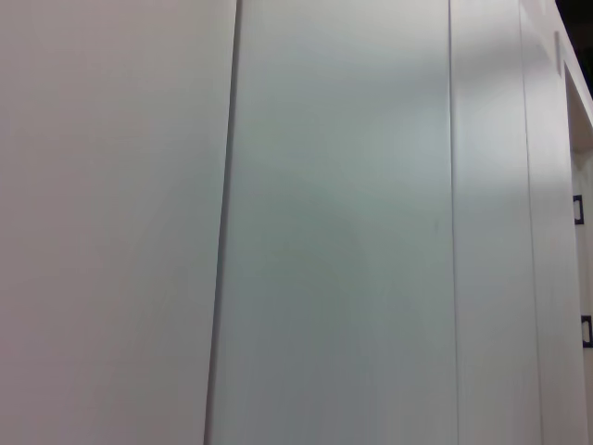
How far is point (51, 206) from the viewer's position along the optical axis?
256 mm

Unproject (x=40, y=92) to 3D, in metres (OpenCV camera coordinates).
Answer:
(-0.112, -0.059, 0.255)

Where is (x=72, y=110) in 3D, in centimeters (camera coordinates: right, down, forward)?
(-10.2, -5.4, 26.7)

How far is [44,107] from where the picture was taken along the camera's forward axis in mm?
256

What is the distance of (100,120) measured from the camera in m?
0.278

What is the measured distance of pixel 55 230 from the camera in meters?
0.256

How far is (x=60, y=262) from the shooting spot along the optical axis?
0.257 meters

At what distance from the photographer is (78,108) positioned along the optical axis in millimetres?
269

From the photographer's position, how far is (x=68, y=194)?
0.262 m

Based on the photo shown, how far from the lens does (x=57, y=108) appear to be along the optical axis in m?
0.261

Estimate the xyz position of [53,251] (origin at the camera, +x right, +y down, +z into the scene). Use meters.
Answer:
(-0.106, 0.012, 0.255)

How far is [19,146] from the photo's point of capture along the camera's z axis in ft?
0.809
